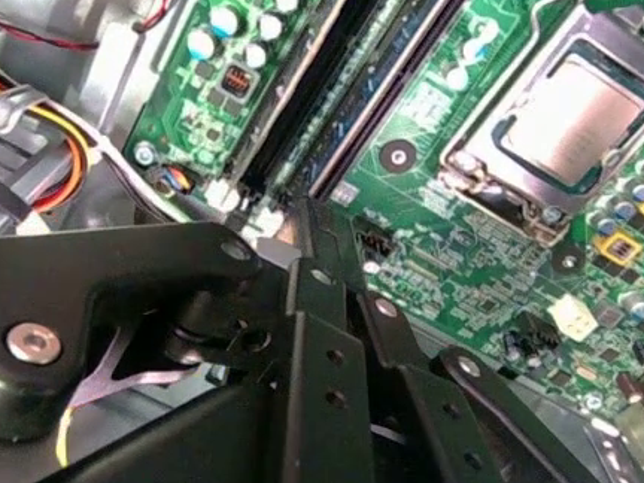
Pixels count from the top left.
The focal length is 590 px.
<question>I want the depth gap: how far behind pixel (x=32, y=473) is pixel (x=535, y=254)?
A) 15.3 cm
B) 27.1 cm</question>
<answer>A)</answer>
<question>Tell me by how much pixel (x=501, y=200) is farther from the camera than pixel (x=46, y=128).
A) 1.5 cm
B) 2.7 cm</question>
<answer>B)</answer>
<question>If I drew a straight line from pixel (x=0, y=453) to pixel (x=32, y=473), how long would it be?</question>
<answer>0.5 cm</answer>
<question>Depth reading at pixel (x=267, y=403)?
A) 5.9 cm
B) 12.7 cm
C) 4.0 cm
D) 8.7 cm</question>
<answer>D)</answer>
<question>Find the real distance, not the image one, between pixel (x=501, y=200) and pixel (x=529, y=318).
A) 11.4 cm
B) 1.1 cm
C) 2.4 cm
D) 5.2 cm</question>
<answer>D)</answer>
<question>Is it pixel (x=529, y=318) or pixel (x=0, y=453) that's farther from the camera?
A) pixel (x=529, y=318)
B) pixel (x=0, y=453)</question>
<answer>A)</answer>
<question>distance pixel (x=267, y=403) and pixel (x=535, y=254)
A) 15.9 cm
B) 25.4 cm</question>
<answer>A)</answer>
